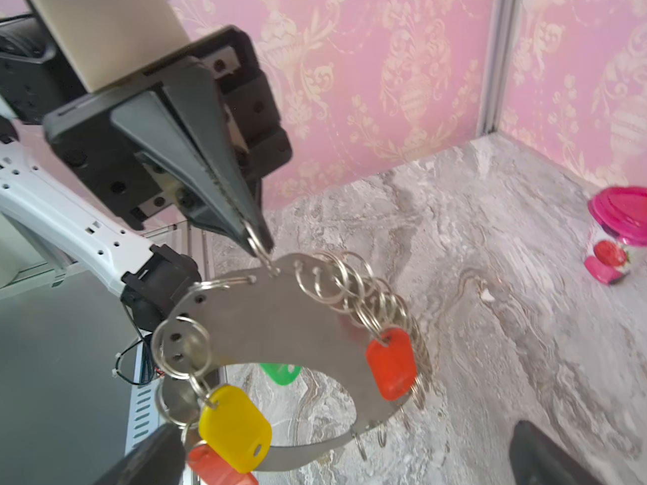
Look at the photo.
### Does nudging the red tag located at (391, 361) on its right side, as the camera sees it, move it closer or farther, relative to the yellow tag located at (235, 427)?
closer

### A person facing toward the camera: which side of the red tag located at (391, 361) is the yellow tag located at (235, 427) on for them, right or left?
right

